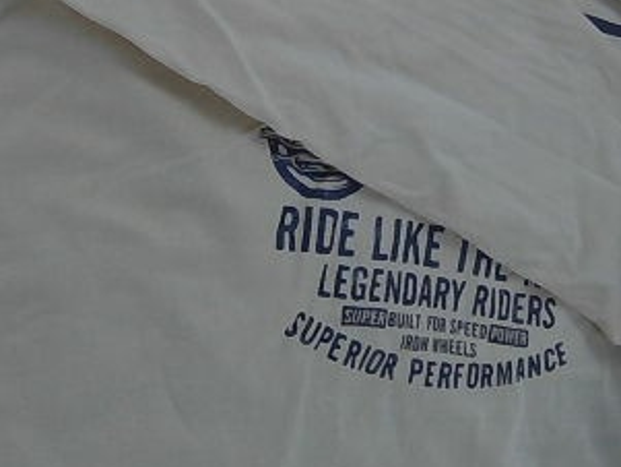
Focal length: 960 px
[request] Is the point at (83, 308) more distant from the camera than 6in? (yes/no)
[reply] yes
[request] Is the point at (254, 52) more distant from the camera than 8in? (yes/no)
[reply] yes
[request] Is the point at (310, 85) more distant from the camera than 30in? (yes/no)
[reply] no
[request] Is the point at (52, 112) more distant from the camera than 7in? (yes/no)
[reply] yes
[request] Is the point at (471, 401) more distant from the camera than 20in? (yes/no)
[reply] no
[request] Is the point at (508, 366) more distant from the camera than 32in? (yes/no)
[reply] no
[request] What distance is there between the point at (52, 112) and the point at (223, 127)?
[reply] ~2.3in
